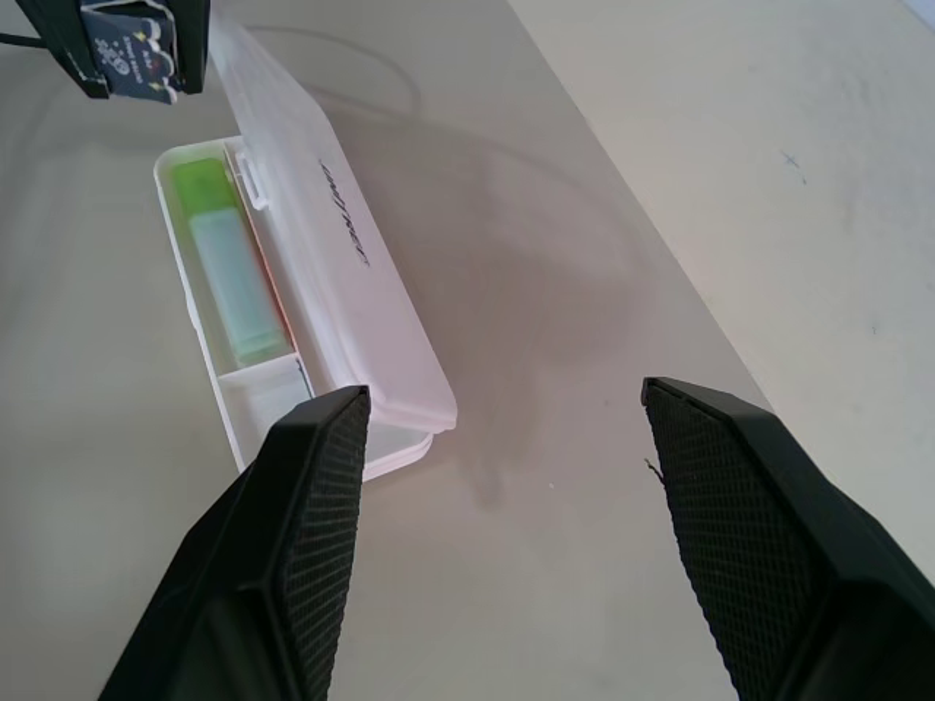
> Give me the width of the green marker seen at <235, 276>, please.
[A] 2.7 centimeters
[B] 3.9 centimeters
[A] 2.7 centimeters
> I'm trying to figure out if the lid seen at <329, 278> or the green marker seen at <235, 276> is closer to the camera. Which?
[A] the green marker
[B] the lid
[B] the lid
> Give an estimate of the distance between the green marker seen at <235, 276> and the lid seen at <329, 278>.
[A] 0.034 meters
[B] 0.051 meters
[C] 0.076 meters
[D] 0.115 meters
[D] 0.115 meters
